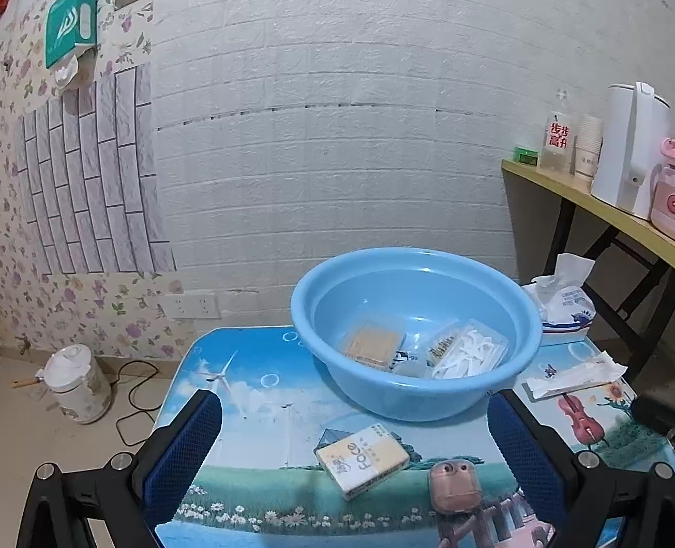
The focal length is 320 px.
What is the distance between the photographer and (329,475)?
0.751 ft

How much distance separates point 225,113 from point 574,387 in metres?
0.828

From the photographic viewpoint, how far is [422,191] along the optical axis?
2.458 ft

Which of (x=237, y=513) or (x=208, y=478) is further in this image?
(x=208, y=478)

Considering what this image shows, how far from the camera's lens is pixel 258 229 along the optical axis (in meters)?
0.788

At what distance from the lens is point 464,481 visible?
7.49 inches

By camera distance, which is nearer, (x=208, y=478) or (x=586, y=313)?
(x=208, y=478)

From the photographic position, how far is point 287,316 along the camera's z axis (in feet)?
2.997

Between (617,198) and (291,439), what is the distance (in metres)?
0.565

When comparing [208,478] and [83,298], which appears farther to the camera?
[83,298]

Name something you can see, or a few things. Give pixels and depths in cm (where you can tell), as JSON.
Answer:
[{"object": "flat white wrapper", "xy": [575, 377], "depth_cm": 28.4}, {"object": "yellow side shelf", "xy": [630, 231]}, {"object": "small pink case", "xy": [455, 485], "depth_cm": 18.8}, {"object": "white kettle", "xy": [627, 154]}, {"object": "pocket tissue pack", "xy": [362, 460], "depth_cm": 22.1}, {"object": "soft tissue pack", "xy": [565, 304], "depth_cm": 37.0}]

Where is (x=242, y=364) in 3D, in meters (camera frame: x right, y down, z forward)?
(-0.115, 0.107, 0.360)

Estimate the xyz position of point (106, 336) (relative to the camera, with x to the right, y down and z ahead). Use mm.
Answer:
(-875, 213, 950)

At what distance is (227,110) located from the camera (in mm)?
643

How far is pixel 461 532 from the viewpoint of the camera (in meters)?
0.169

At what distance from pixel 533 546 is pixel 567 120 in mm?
821

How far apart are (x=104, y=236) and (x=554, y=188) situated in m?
1.160

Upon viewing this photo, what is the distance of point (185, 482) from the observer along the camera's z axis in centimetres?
7.0
